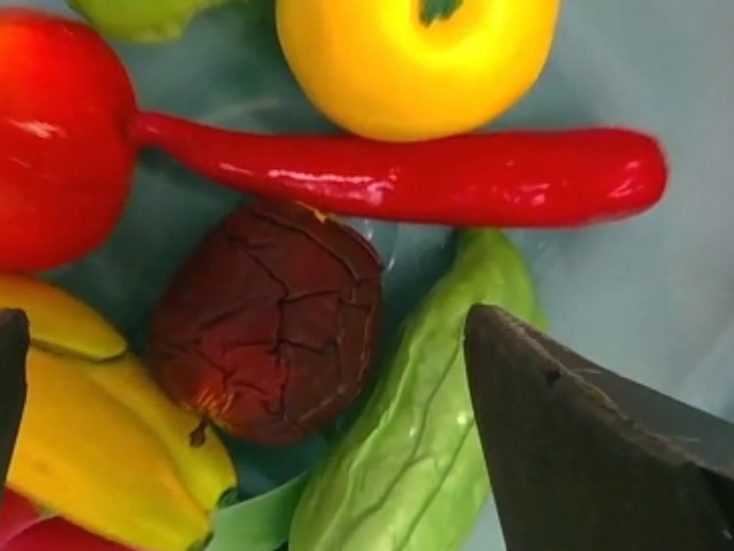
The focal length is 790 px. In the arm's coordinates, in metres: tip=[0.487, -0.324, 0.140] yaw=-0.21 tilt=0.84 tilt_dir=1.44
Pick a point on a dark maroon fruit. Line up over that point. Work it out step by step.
Dark maroon fruit: pixel (271, 317)
Going straight down, the gripper lands at: (271, 281)
Offset right in the image ≈ 0.001 m
Offset up in the image ≈ -0.009 m
Image right, in the arm's axes = (cos(yaw), sin(yaw)) = (cos(-0.21), sin(-0.21)) = (0.978, -0.208)
Image up, in the arm's axes = (-sin(yaw), cos(yaw)) = (0.208, 0.978)
Move = offset right × image right + offset up × image up = 0.001 × (0.978, -0.208) + (-0.009) × (0.208, 0.978) = (-0.001, -0.009) m
New position = tip + move = (0.487, -0.324) + (-0.001, -0.009) = (0.486, -0.333) m
Distance to move = √((-0.001)² + (-0.009)²) = 0.009 m
Already lined up (within 0.02 m)? 0.009 < 0.02, so yes
